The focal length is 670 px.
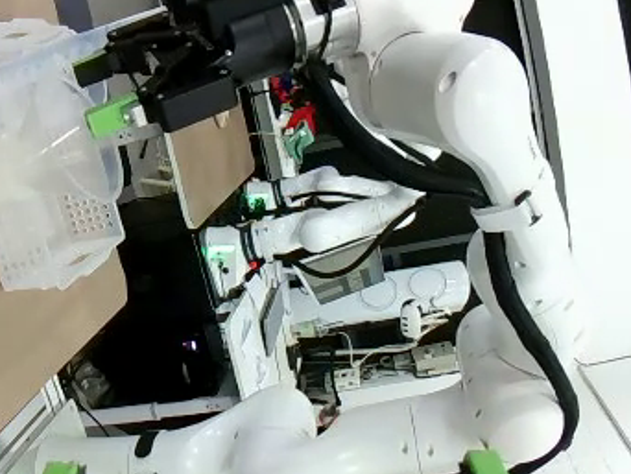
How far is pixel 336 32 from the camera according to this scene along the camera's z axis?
0.509 metres

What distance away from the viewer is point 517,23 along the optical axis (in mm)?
4801

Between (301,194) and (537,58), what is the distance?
8.998 feet

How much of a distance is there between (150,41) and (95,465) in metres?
0.598

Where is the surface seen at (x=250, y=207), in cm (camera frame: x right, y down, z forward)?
(-26.4, -12.1, 269.7)

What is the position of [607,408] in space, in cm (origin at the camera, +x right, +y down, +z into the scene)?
(197.2, 111.2, 407.9)

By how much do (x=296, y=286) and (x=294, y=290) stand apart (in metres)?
0.029

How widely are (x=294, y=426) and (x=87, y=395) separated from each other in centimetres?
179.9

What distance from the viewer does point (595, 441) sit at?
12.517ft

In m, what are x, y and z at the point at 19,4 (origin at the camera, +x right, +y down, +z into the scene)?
(-0.393, -0.320, 0.804)

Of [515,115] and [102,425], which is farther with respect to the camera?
[102,425]

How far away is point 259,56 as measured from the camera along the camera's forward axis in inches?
19.50

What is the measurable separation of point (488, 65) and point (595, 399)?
4.365m

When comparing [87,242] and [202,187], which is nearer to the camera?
[87,242]

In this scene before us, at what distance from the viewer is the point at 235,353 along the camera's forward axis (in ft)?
6.464

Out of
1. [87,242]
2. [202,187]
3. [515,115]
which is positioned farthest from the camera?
[202,187]

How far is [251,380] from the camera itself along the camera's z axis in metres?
2.111

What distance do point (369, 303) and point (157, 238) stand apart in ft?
4.367

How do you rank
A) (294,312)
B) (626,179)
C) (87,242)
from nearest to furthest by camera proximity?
1. (87,242)
2. (294,312)
3. (626,179)

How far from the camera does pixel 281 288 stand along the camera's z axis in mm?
2773

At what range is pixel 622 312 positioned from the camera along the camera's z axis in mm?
4858

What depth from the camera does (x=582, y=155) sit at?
15.246 feet

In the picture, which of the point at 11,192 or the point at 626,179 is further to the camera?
the point at 626,179
